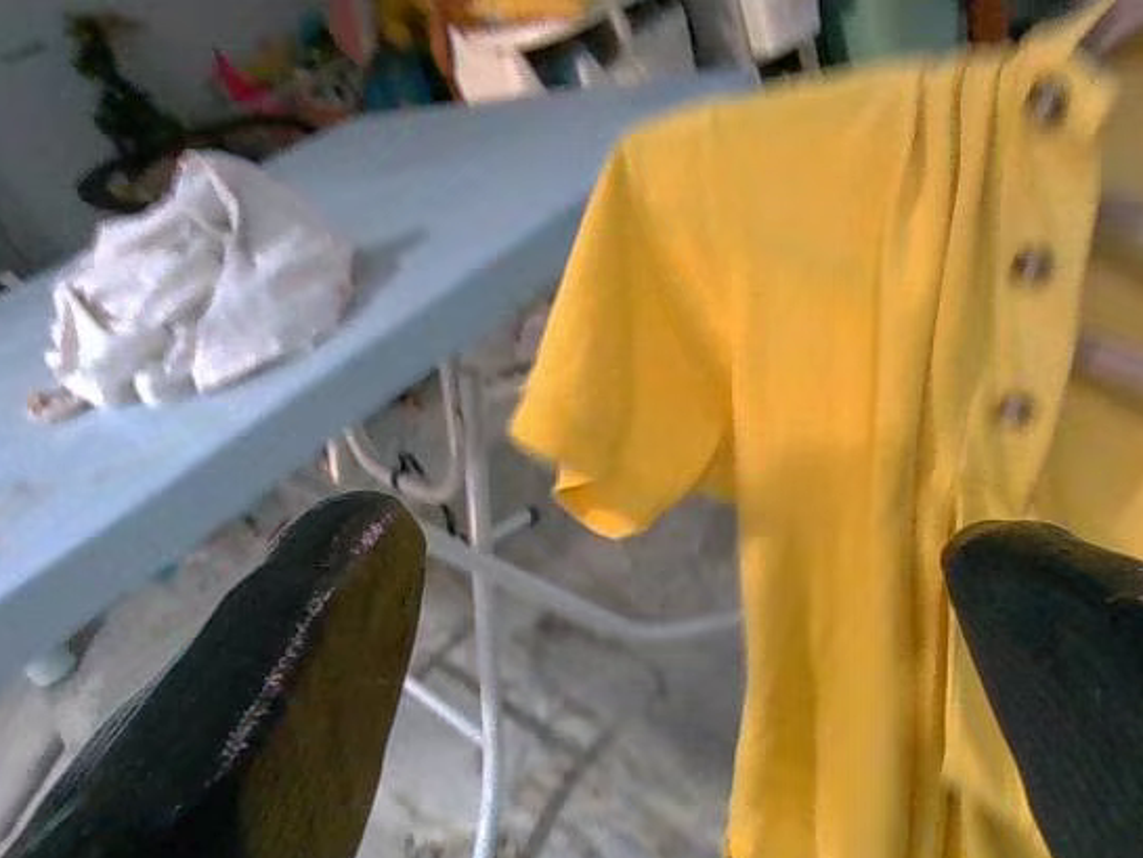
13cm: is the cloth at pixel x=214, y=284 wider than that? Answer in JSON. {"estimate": true}
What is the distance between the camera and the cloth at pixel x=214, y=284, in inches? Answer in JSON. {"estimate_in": 22.9}
